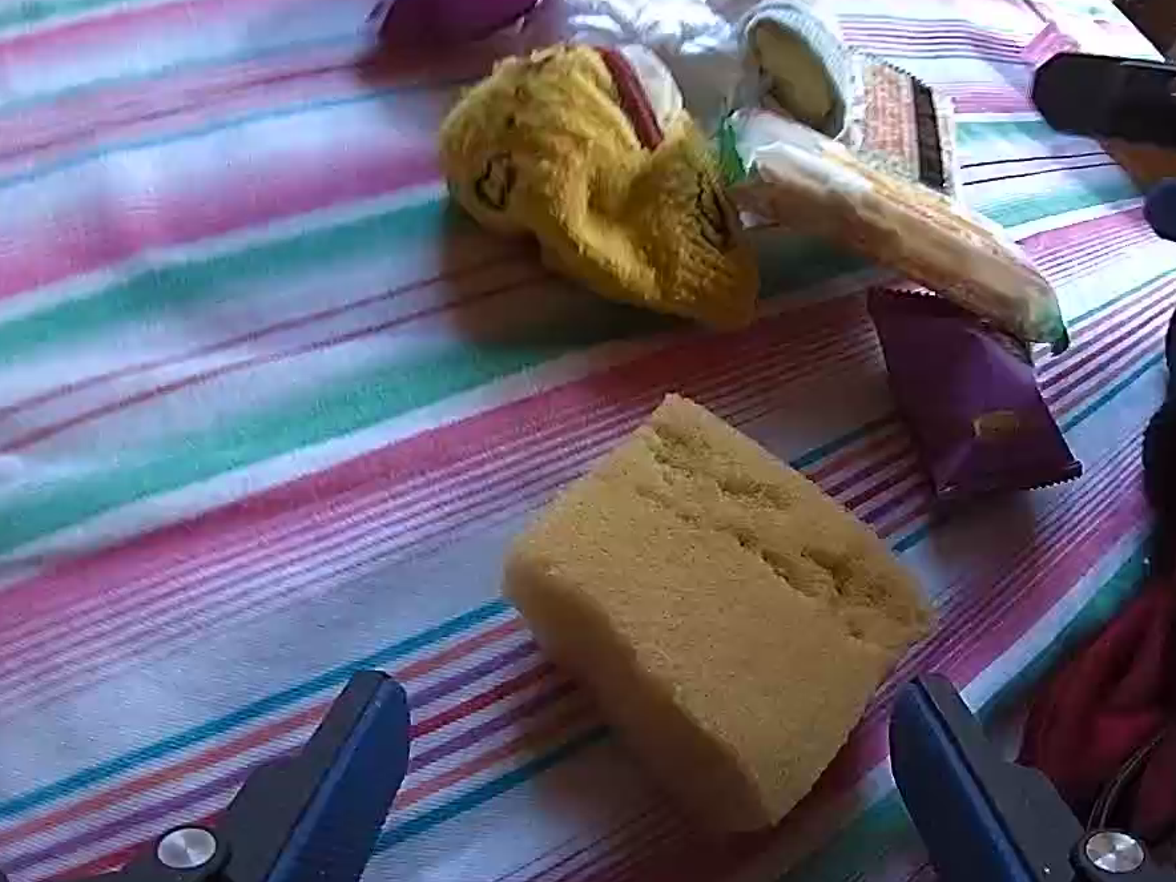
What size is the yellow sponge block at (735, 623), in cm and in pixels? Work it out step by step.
Physical span ≈ 6.5 cm
Edge pixels: (594, 467), (842, 740)
Span in the image = √((842 - 594)² + (740 - 467)²) = 369 px
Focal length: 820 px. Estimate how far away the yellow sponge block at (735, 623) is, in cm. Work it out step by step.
Distance from the camera = focal length × physical span / span in the image = 820 × 6.5 / 369 = 14.4 cm
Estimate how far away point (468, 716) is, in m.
0.15
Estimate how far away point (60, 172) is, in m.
0.16
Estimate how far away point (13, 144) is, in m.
0.16
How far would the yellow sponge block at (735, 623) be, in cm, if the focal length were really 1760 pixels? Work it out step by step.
Distance from the camera = focal length × physical span / span in the image = 1760 × 6.5 / 369 = 31.0 cm
